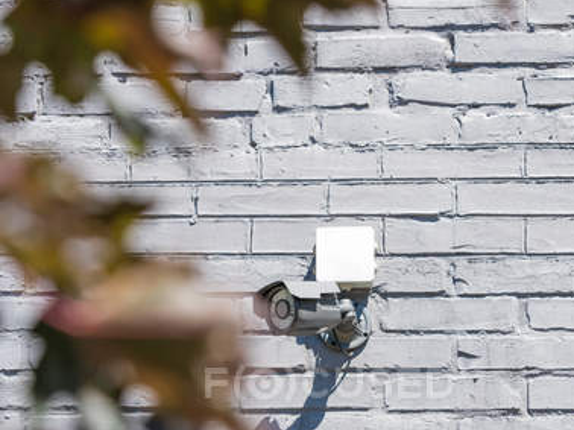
The depth of the wall mount plate is 9.1 ft.
To fit around the wall mount plate, the fingers should spread 0.3 ft.
The true width of the security camera is 0.6 ft.
